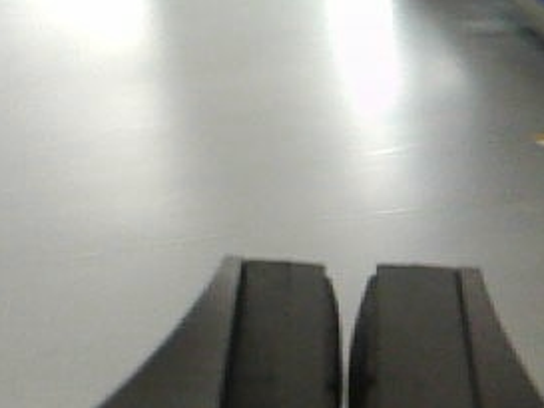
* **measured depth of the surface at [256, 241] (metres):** 2.0
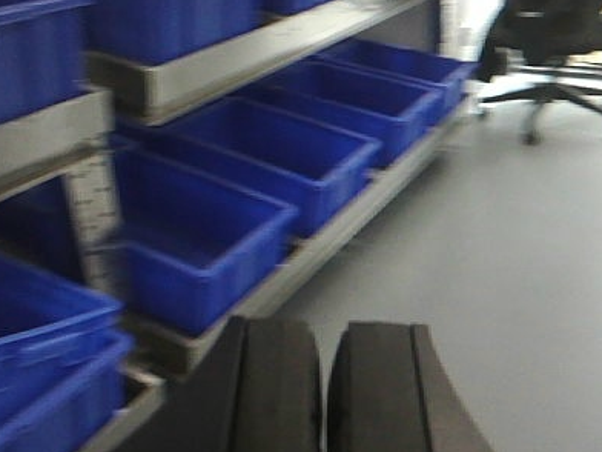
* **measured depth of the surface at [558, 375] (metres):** 1.7
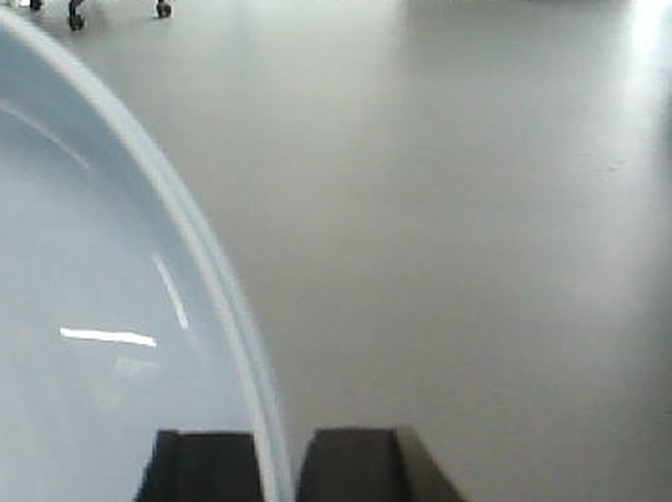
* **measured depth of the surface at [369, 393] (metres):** 1.7
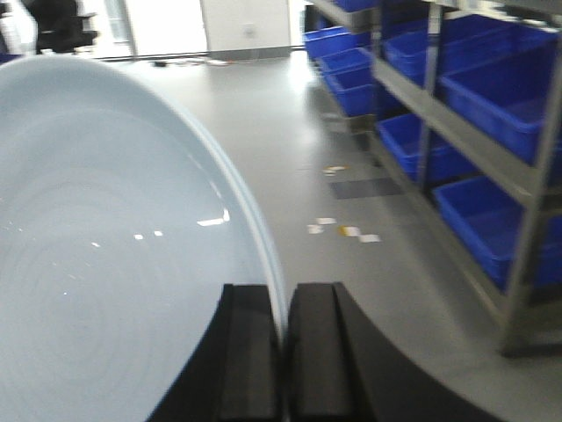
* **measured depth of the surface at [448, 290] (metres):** 1.5
